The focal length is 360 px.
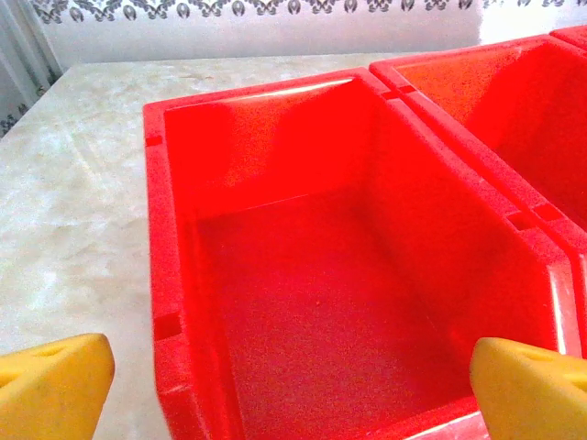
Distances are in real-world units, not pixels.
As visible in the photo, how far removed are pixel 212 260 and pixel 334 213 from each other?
8.0 cm

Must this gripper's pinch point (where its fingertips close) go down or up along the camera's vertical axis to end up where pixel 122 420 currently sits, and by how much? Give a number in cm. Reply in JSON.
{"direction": "down", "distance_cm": 5.0}

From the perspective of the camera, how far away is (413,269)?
0.607 ft

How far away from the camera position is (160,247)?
0.117 m

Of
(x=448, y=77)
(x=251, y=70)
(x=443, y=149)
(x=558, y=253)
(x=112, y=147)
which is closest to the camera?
(x=558, y=253)

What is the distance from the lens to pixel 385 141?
0.180 meters

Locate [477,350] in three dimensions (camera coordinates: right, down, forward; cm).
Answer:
(4.9, 3.3, 9.1)

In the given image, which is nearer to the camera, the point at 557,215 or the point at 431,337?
the point at 557,215

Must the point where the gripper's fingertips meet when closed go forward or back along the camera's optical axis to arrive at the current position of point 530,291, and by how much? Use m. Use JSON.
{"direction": "forward", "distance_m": 0.021}

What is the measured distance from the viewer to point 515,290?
121mm

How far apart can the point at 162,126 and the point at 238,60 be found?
0.265 metres

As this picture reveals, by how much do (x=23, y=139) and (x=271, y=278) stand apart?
0.861ft

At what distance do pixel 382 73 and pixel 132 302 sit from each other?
0.587ft

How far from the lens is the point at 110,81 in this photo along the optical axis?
37.4 cm

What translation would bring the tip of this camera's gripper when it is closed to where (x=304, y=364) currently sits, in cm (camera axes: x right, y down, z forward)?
(0.7, 3.0, 7.0)

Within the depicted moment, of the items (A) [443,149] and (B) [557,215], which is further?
(A) [443,149]

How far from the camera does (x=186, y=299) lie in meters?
0.110

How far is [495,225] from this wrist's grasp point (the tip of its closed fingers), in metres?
0.082

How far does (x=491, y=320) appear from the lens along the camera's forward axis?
0.137 metres

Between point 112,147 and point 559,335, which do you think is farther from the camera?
point 112,147

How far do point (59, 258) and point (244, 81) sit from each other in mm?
237

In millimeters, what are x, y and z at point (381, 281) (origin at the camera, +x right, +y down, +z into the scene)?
(50, 31, 192)

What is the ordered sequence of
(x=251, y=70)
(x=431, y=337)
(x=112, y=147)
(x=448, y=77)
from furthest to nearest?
1. (x=251, y=70)
2. (x=112, y=147)
3. (x=448, y=77)
4. (x=431, y=337)

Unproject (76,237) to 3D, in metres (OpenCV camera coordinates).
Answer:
(-0.133, 0.009, 0.226)

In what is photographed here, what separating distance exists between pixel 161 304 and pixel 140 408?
0.083 meters

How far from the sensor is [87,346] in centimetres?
8.4

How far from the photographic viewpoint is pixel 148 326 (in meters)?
0.182
